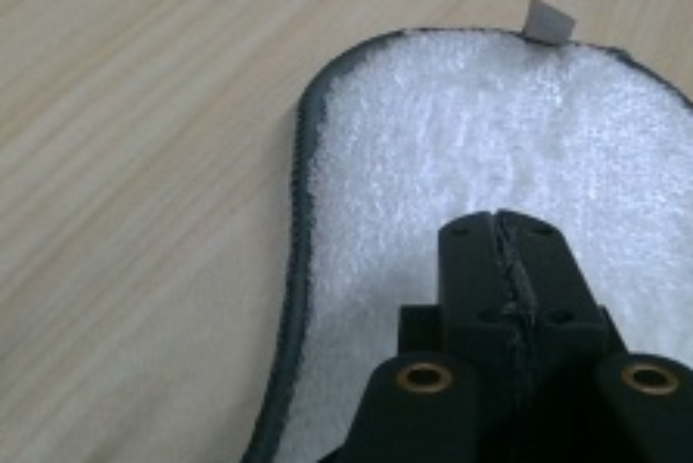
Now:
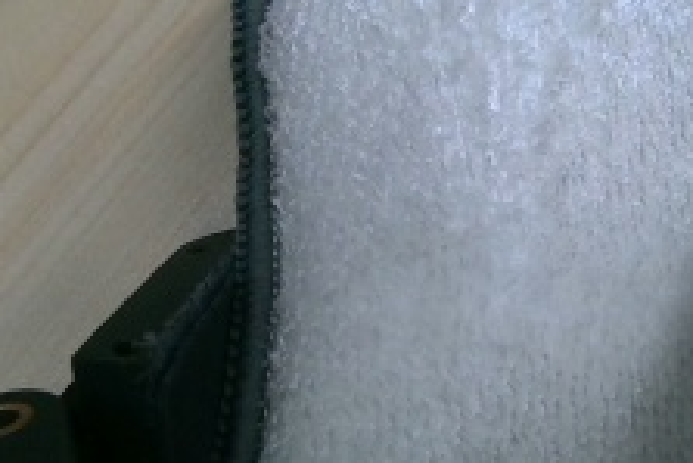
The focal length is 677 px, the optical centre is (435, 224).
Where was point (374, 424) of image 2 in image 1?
out of view
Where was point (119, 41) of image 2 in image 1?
out of view
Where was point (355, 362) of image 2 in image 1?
out of view
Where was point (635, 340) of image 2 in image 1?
out of view
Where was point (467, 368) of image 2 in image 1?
out of view
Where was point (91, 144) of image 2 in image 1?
out of view
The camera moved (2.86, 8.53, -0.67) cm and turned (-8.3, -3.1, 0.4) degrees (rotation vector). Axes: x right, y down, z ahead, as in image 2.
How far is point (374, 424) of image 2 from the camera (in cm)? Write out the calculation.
In image 1: out of view, so can't triangulate
Estimated depth ~ 7.7 cm
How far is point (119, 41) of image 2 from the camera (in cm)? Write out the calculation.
In image 1: out of view, so can't triangulate
Estimated depth ~ 12.6 cm
